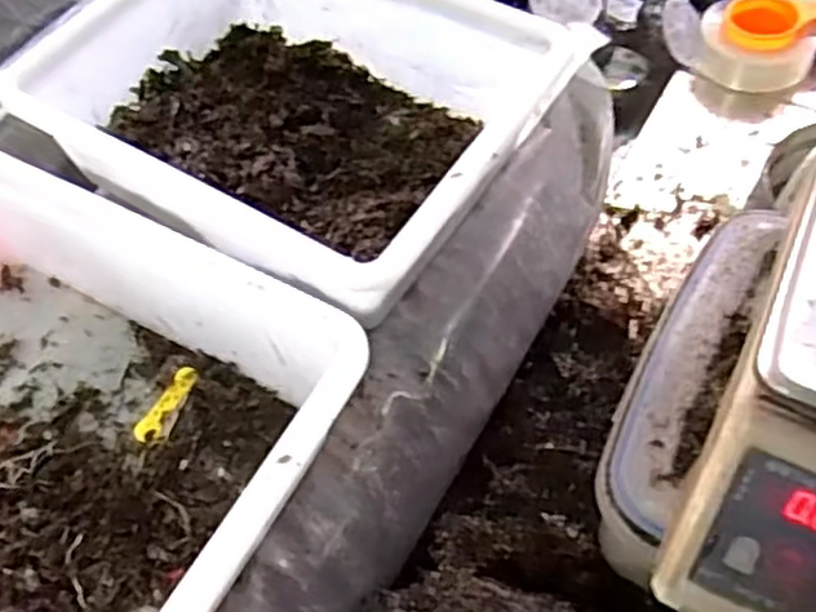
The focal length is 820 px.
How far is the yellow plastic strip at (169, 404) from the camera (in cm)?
56.7
